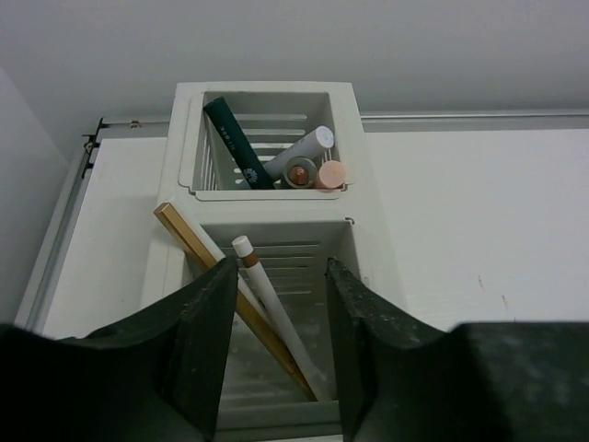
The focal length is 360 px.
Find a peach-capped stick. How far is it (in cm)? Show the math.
Pixel: (331, 174)
Opposite edges: (330, 160), (330, 189)
Size in pixels = 189 - 160 = 29 px
Real size ≈ 1.3 cm
Depth = focal length * real size / size in pixels = 360 * 1.3 / 29 = 16.1 cm
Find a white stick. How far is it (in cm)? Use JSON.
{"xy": [309, 145], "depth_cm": 19.6}
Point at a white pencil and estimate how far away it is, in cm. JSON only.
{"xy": [267, 295], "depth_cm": 17.2}
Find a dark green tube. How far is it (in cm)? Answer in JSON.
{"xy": [235, 147], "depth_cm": 21.1}
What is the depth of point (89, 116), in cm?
42.4
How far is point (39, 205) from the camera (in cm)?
42.0
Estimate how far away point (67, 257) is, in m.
0.292
